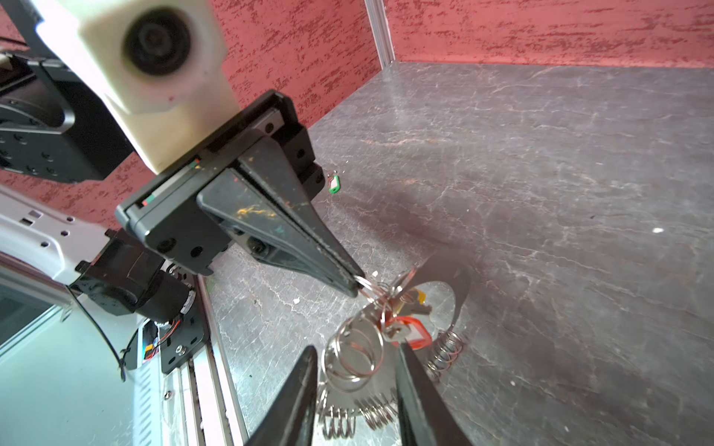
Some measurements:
Tell me: the spot at pixel (643,284) or the spot at pixel (136,363), which is nearer the camera?
Answer: The spot at pixel (643,284)
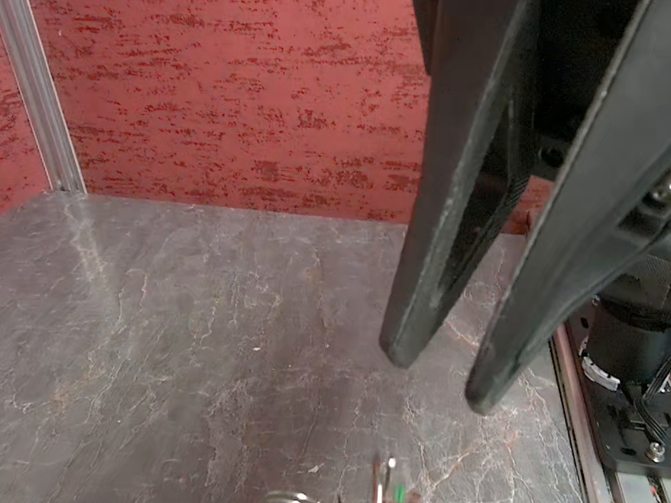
Tell me: the spot at pixel (54,201) or the spot at pixel (624,445), which is nearer the camera?
Answer: The spot at pixel (624,445)
